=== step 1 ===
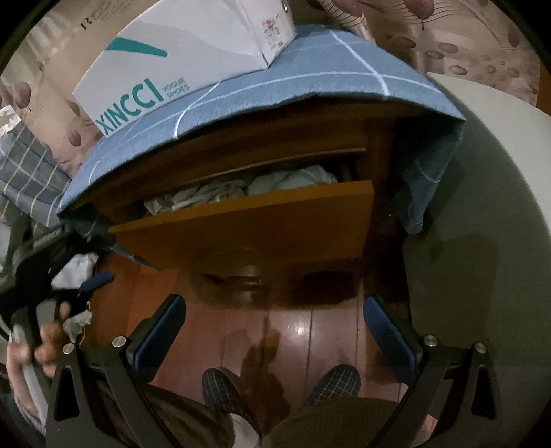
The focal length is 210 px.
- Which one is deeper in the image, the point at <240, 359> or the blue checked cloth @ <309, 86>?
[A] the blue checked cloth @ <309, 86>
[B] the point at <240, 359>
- [B]
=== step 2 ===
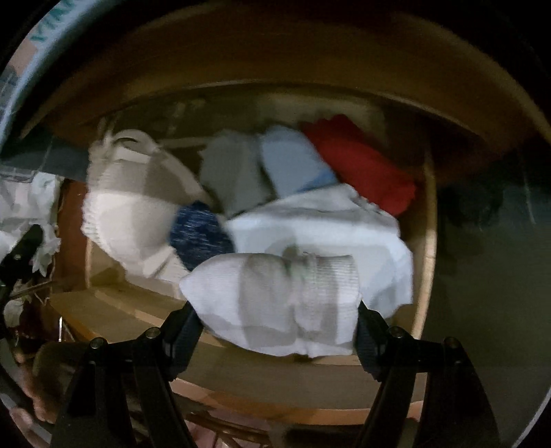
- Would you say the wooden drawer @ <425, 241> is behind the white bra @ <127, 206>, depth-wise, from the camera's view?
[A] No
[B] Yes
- [A]
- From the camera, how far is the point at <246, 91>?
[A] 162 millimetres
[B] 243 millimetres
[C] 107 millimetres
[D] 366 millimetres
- [B]
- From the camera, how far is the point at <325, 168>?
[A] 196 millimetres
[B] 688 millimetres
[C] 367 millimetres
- [A]
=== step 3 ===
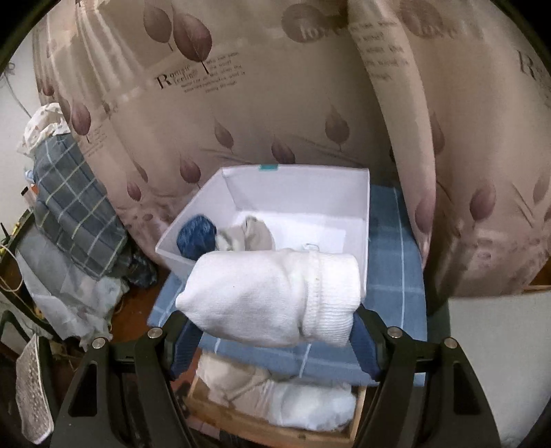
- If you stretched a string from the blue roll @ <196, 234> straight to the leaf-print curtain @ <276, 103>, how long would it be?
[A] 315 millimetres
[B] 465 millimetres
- [A]
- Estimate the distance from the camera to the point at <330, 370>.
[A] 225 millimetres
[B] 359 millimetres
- [A]
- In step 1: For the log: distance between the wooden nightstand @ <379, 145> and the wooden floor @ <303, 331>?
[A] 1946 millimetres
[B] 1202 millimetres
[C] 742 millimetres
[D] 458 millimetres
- [D]
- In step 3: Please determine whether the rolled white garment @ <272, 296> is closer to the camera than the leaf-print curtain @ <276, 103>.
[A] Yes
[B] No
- [A]
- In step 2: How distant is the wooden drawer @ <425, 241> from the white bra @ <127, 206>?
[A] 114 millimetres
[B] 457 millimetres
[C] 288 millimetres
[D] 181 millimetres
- [C]
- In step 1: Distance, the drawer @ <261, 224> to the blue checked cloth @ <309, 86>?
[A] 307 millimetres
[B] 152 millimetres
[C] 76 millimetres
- [B]
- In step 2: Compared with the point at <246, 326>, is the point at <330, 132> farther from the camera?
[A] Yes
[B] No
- [A]
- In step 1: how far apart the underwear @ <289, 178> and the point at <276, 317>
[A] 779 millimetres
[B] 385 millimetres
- [B]
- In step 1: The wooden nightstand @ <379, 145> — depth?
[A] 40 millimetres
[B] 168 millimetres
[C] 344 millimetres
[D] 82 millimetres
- [B]
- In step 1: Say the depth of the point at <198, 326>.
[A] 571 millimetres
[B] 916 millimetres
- [A]
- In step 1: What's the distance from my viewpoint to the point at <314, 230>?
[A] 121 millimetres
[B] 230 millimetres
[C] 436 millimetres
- [B]
